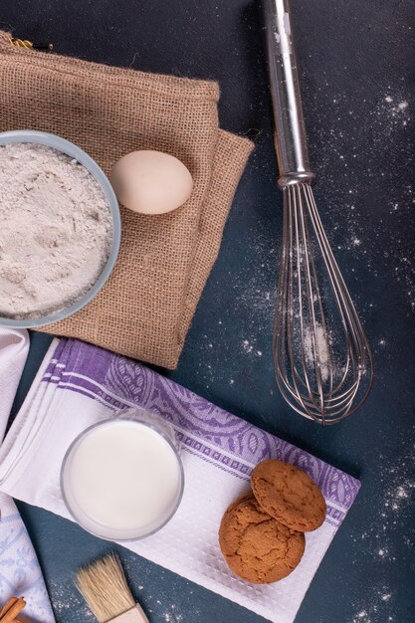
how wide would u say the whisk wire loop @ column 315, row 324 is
2.3 inches
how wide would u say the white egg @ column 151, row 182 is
1.5 inches
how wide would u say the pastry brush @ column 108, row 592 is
1.3 inches
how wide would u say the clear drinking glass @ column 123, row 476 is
3.3 inches
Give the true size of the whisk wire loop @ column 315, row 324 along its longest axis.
6.8 inches
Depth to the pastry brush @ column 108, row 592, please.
27.9 inches
